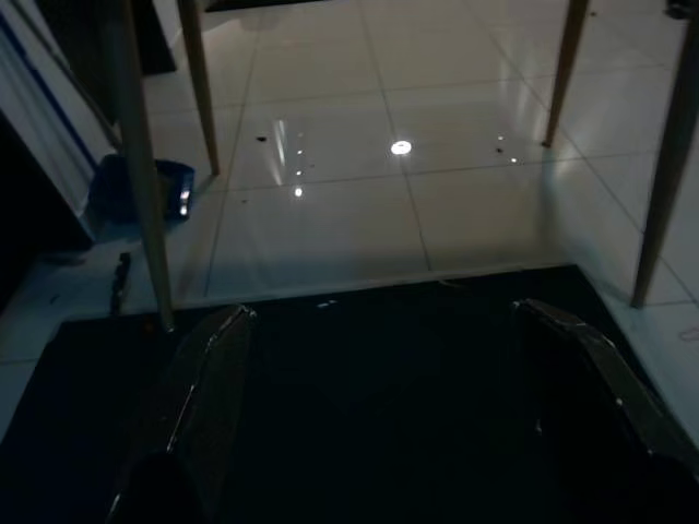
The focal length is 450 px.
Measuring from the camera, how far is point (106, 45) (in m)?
0.650

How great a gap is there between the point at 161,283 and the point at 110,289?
0.285 meters

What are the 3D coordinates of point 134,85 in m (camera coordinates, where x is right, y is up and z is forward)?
(-0.348, 0.275, 0.704)

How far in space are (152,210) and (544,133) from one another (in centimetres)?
120.1

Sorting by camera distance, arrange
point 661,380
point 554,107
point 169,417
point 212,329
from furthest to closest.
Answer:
point 554,107 → point 661,380 → point 212,329 → point 169,417

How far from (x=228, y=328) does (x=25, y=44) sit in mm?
1328

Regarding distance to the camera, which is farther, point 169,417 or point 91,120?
point 91,120

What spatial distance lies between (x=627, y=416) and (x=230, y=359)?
0.236 feet

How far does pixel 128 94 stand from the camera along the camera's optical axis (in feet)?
2.304

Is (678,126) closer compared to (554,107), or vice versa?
(678,126)

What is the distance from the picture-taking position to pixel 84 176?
1232 mm

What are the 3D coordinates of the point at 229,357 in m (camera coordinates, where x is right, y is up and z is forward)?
(-0.026, -0.020, 0.092)

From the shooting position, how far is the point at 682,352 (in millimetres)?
900

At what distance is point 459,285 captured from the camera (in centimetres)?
104.6

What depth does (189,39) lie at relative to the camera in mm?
1070

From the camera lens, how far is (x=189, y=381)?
7.6 centimetres

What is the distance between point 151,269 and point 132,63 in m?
0.401

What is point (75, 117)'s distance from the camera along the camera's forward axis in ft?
3.961

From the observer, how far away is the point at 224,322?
0.307 ft

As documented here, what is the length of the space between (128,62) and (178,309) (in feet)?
1.907

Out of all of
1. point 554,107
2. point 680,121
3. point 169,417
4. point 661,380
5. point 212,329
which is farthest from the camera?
point 554,107

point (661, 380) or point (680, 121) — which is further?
point (661, 380)

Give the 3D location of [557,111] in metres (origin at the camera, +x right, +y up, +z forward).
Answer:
(0.572, 0.420, 1.270)
